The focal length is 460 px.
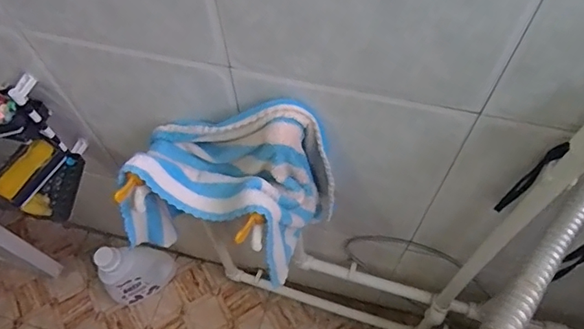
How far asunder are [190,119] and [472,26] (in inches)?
15.90

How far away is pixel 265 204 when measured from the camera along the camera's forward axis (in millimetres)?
566

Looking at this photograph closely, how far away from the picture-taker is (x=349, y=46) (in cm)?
47.4

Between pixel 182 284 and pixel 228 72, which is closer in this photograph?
pixel 228 72

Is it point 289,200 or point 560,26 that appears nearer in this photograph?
point 560,26

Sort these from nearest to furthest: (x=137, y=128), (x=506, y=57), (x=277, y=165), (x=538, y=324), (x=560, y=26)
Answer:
(x=560, y=26)
(x=506, y=57)
(x=277, y=165)
(x=137, y=128)
(x=538, y=324)

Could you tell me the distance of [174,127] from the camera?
66.7 cm

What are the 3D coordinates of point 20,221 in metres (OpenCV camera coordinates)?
(-0.812, 0.171, 1.369)

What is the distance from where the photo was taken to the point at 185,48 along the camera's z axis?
21.42 inches

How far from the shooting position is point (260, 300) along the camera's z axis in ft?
4.19

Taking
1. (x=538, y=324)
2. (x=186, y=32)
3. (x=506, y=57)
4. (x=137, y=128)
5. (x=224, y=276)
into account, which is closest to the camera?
(x=506, y=57)

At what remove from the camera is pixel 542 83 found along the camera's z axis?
44.4 centimetres

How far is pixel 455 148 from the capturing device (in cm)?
57.9

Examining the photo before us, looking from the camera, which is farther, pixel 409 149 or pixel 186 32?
pixel 409 149

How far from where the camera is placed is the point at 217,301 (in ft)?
4.19

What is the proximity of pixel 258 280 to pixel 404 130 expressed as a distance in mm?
792

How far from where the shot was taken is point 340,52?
1.588 ft

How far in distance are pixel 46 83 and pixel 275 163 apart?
1.325 ft

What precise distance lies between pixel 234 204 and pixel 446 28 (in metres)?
0.32

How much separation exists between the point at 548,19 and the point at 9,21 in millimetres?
614

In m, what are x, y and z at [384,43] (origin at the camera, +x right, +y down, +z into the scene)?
(0.093, -0.120, 0.456)

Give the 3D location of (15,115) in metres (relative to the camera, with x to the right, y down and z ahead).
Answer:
(-0.412, -0.073, 0.682)

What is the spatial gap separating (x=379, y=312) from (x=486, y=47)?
0.93m
